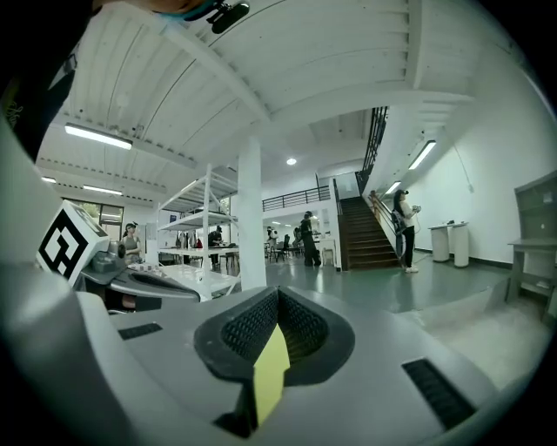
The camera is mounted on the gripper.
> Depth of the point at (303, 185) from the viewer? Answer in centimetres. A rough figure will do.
~785 cm
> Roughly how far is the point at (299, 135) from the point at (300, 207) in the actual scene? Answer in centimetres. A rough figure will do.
~376 cm
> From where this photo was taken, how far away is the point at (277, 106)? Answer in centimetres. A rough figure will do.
~151 cm
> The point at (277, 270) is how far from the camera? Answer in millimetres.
~3493 mm
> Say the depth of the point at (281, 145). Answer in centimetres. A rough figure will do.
~575 cm
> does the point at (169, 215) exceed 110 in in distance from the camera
yep
